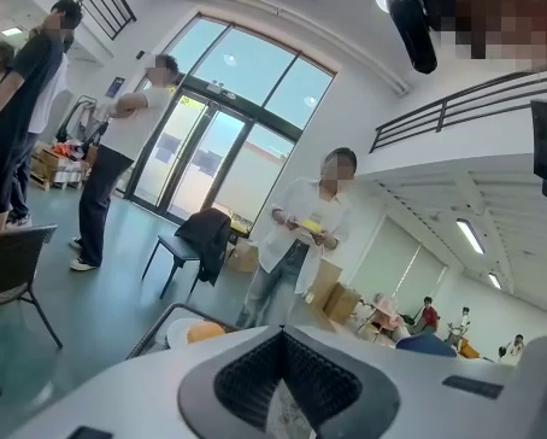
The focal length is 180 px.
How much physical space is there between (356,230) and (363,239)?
26.7 cm

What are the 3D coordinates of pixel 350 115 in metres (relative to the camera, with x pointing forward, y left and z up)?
(3.261, -1.510, 2.126)

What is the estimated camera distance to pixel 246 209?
340.7 centimetres

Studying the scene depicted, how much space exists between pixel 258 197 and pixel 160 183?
1.916m

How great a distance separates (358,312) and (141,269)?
402.8cm

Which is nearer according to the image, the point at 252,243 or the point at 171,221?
the point at 252,243

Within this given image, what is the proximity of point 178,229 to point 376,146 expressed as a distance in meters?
3.615

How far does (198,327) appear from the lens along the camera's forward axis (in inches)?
14.73

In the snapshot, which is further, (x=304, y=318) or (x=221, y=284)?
(x=304, y=318)

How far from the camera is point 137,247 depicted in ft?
6.021

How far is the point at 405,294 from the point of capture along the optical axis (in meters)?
3.949

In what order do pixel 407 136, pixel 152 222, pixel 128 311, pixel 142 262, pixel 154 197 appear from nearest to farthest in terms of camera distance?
pixel 128 311
pixel 142 262
pixel 407 136
pixel 152 222
pixel 154 197

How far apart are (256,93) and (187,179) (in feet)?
7.011

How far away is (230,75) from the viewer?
3.143 m

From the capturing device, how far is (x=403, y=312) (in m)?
4.006

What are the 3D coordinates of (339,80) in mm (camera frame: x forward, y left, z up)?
(3202, -1328, 2934)

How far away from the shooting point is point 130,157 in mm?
1165

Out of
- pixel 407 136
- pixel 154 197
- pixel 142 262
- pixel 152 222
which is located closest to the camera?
pixel 142 262

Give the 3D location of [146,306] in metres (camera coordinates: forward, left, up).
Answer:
(1.128, 0.977, -0.644)

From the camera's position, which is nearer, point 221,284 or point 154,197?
point 221,284

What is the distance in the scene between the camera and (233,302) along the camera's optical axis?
1.802 m

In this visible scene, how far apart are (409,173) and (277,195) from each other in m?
2.145

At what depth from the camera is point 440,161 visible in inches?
60.25
